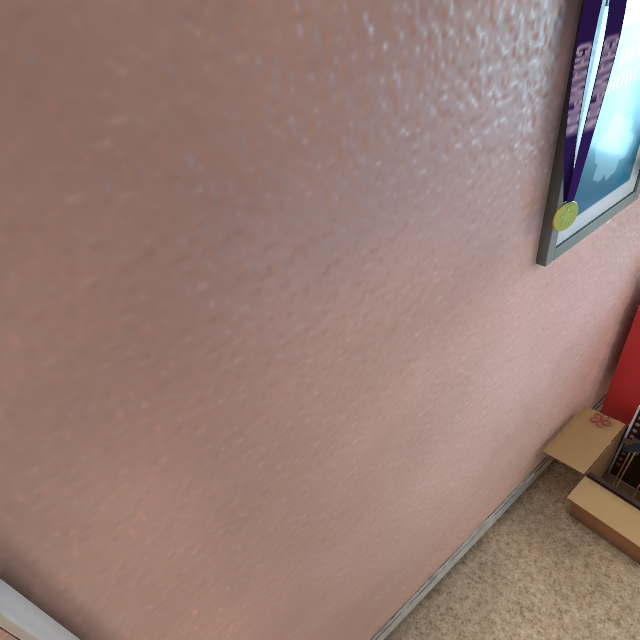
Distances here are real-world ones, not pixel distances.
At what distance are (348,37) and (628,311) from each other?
1820mm

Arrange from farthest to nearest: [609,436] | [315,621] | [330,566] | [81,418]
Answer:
[609,436]
[315,621]
[330,566]
[81,418]

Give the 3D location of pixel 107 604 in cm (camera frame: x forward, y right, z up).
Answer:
(71.6, -32.8, -43.9)

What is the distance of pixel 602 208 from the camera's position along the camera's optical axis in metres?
1.208

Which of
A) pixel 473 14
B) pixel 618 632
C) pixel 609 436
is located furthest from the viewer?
pixel 609 436

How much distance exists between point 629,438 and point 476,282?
1.392 metres

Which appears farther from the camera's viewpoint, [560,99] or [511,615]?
[511,615]

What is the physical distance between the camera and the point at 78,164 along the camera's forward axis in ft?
1.433

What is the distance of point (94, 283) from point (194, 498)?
40.6cm

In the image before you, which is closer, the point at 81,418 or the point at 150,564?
the point at 81,418

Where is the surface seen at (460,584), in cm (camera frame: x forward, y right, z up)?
(177.2, 53.7, -101.1)

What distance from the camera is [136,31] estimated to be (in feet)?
1.379

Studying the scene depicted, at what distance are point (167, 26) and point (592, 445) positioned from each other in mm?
2011

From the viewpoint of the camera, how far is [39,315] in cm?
47.3

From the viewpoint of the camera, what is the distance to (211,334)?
2.030ft

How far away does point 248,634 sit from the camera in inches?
40.97

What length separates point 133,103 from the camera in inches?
17.46

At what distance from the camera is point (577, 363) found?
174.1 cm

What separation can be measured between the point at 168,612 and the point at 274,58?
89.2 centimetres

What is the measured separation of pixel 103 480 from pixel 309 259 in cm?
40.8

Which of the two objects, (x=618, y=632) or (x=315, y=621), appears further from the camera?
(x=618, y=632)

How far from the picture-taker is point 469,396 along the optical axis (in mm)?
1242

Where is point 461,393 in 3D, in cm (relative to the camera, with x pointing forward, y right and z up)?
(120.2, 36.7, -19.1)
